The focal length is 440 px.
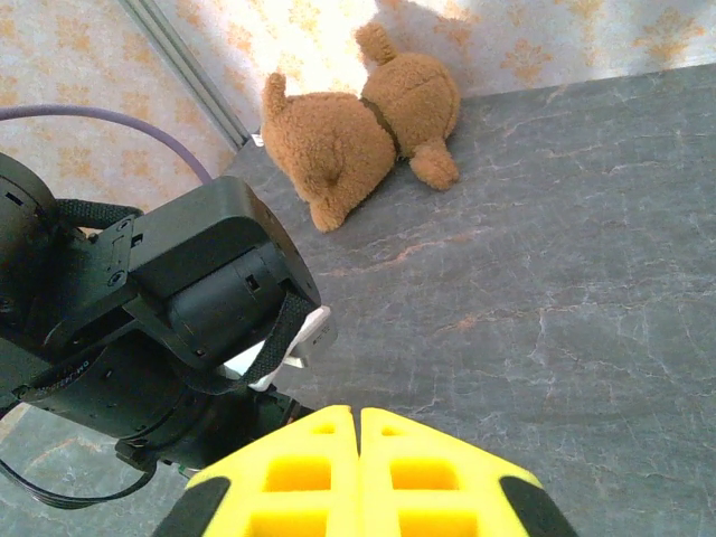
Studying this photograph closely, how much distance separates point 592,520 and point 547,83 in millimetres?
475

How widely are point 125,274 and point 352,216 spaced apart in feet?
1.28

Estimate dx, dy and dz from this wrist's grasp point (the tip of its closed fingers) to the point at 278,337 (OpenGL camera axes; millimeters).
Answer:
(-37, 4, -95)

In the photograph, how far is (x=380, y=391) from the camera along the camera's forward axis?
36.9cm

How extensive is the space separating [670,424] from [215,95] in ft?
2.74

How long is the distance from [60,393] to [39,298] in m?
0.04

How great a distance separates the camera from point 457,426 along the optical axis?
1.058ft

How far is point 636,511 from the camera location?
0.814 feet

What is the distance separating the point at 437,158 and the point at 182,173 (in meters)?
0.53

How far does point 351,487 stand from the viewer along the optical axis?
0.06 m

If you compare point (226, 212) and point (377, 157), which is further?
point (377, 157)

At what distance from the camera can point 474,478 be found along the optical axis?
6.4 centimetres

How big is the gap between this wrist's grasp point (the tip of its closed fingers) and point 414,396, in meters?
0.27

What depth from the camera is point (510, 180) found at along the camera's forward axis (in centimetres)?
45.9

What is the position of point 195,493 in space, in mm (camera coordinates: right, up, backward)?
(-24, -32, -61)

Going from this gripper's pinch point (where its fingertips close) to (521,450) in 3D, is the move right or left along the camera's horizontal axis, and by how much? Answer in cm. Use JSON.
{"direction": "right", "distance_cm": 10.7}

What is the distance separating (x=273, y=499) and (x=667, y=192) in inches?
16.63

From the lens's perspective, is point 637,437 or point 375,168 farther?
point 375,168

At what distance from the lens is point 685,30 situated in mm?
432

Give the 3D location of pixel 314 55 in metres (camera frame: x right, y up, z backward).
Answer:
(-0.072, 0.317, -0.658)

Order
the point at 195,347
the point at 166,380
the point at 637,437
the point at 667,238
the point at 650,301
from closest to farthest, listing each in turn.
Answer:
the point at 195,347
the point at 166,380
the point at 637,437
the point at 650,301
the point at 667,238

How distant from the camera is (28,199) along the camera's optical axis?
6.69 inches

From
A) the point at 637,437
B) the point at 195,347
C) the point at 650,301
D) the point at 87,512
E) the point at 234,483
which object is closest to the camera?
the point at 234,483

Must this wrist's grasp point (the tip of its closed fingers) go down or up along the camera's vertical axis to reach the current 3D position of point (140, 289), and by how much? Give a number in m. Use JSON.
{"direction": "up", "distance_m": 0.026}

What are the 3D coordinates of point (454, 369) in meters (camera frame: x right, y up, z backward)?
(0.074, -0.084, -0.352)

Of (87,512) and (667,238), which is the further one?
(87,512)

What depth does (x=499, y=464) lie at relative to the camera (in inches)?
2.67
